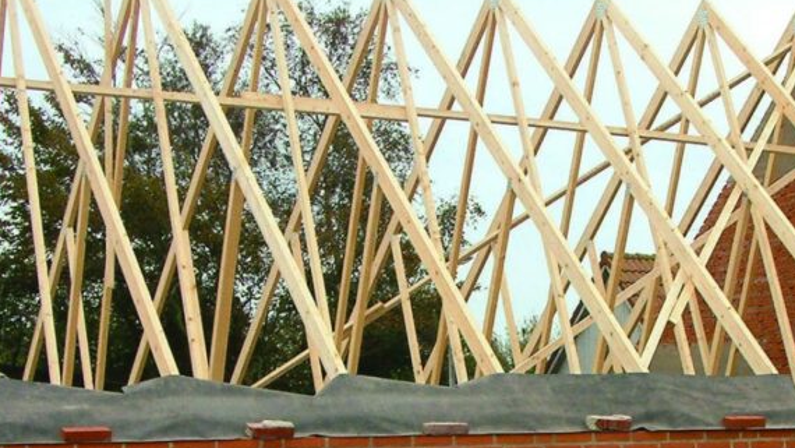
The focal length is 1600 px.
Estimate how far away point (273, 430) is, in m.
8.703
